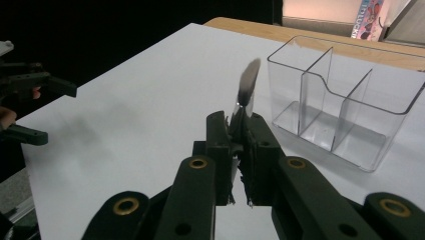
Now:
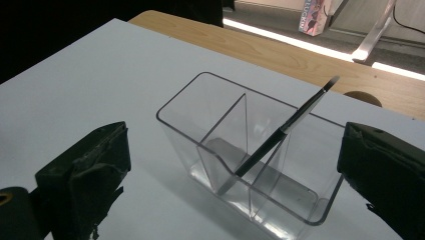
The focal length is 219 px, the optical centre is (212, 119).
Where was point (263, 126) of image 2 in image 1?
[343, 76]
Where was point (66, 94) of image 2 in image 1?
[162, 74]
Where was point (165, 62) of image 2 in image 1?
[241, 51]
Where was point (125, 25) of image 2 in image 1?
[201, 27]
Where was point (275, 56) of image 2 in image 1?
[338, 46]
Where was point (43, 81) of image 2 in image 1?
[143, 66]
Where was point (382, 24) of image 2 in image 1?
out of view
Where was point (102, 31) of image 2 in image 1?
[184, 32]
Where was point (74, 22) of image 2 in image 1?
[147, 33]
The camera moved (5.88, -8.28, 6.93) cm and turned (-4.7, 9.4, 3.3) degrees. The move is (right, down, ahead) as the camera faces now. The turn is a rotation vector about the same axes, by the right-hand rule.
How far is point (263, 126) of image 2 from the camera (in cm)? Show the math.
Match in image 1: (343, 76)
Lens distortion: small
Without the rotation = (343, 76) rotated by (4.7, -9.4, -3.3) degrees = (297, 55)
Parallax in y = 55 − 126 = -71 px
Pixels from centre = 55 − 119 = -64 px
Depth = (focal length × move down − pixels from centre × move ahead) / parallax = (219 × (-8.28) − (-64) × 6.93) / (-71) = (-1813.32 − (-443.52)) / (-71) = -1369.8 / (-71) = 19.3 cm
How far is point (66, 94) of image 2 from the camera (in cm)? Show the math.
Match in image 1: (162, 74)
Lens distortion: small
Without the rotation = (162, 74) rotated by (4.7, -9.4, -3.3) degrees = (118, 56)
Parallax in x = 118 − 66 = 52 px
Pixels from centre = 118 − 212 = -94 px
Depth = (focal length × move right − pixels from centre × move ahead) / parallax = (219 × 5.88 − (-94) × 6.93) / 52 = (1287.72 − (-651.42)) / 52 = 1939.14 / 52 = 37.3 cm
